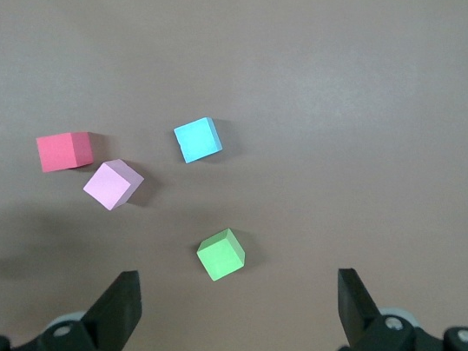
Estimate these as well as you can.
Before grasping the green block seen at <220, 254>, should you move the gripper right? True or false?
false
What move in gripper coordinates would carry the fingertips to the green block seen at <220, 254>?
left by 5.7cm, down by 16.2cm, forward by 39.4cm
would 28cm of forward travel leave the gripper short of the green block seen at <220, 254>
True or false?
true
